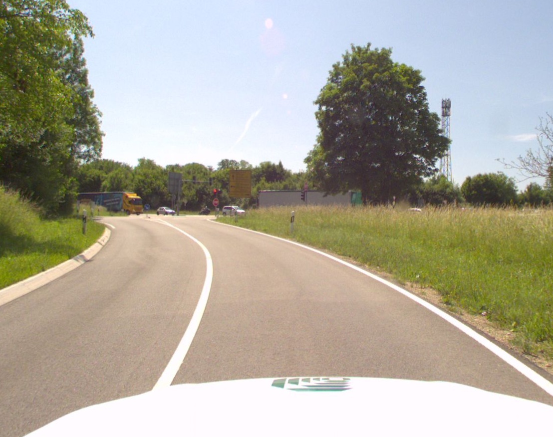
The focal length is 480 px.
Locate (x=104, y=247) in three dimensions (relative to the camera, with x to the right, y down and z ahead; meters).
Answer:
(-5.67, 0.92, 16.54)

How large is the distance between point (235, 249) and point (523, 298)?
9.16 metres

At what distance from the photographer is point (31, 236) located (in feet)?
62.2

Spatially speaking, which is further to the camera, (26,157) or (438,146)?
(438,146)

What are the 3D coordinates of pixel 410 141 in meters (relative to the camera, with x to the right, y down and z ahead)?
(10.92, -6.16, 38.30)

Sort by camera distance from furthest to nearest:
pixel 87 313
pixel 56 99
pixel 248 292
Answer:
1. pixel 56 99
2. pixel 248 292
3. pixel 87 313

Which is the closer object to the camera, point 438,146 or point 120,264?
point 120,264

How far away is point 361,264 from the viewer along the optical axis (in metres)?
10.9

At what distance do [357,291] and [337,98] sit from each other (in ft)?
115

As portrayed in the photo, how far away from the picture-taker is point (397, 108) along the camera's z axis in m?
37.3

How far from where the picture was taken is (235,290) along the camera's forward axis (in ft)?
27.2

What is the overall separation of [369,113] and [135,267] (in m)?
33.3

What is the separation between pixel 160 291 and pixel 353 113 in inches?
1276

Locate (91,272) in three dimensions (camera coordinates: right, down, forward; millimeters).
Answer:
(-4075, 1155, 11098)

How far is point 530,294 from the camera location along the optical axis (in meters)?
7.34

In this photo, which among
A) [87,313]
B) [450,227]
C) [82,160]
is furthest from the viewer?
[82,160]

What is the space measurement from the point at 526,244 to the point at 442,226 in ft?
12.9

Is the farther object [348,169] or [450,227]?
[348,169]

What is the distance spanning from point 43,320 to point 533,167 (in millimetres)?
18729

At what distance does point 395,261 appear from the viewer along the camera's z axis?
10696 millimetres

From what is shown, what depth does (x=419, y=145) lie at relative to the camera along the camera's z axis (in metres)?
40.4

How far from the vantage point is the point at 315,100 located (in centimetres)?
3988

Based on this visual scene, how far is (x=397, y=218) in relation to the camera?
17.9 metres
